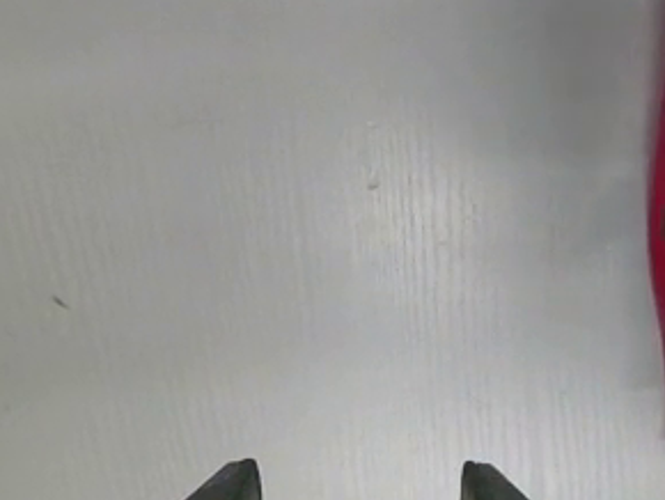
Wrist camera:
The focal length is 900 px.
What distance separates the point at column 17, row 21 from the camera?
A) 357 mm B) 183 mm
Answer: A
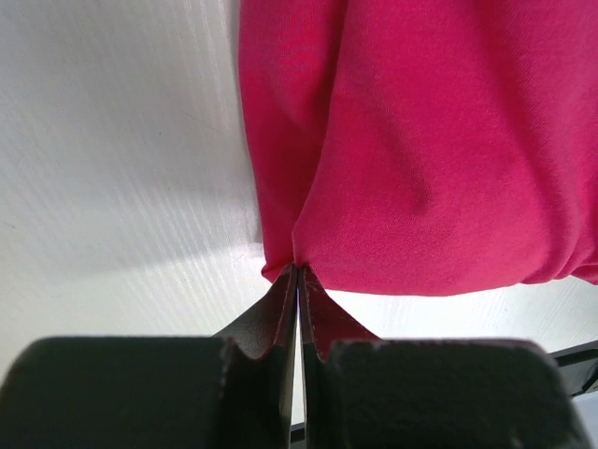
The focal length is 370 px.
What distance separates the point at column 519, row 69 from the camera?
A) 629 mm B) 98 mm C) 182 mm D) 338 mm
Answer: B
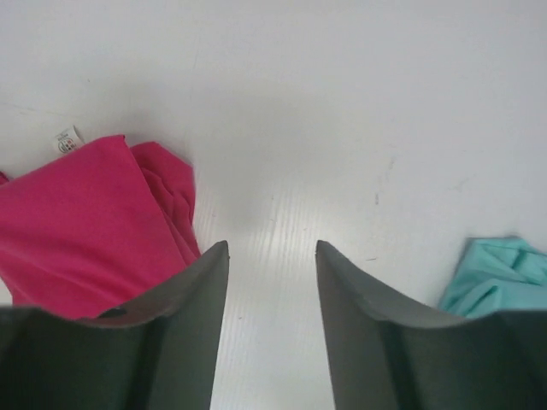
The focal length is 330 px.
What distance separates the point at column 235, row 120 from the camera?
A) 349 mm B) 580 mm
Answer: A
